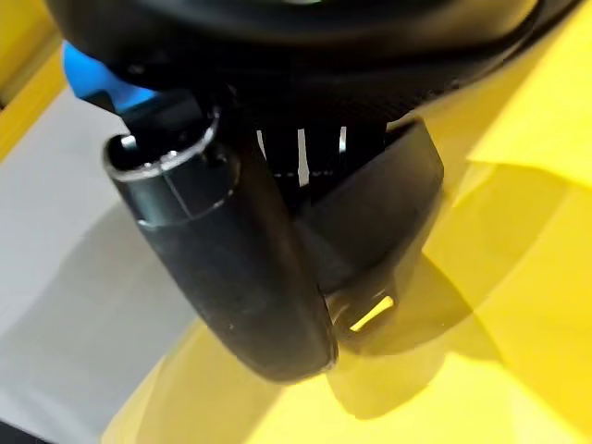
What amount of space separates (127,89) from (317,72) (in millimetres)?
38

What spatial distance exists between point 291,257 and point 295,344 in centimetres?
2.4

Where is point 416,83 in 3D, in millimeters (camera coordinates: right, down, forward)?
(28, -33, 64)

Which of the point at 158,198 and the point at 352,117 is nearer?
the point at 158,198

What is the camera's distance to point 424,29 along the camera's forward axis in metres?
0.05

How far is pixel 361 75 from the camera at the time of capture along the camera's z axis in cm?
6.1

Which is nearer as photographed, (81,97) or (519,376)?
(81,97)

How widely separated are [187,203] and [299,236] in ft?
0.11

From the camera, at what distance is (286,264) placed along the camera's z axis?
65 millimetres

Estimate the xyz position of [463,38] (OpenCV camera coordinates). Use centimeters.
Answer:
(3.3, -3.7, 5.5)

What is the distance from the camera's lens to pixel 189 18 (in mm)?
49

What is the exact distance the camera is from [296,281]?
6.7 cm

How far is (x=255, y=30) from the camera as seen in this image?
2.02 inches

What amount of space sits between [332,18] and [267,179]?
32 millimetres

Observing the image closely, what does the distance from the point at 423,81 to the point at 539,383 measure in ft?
0.29

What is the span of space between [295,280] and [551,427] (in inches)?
3.05

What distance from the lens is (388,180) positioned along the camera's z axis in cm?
9.3

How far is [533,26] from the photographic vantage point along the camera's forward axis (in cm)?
6.0

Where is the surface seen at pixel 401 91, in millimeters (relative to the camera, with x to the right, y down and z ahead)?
(25, -33, 66)

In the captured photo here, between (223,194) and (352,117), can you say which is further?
(352,117)

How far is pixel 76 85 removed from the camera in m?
0.06
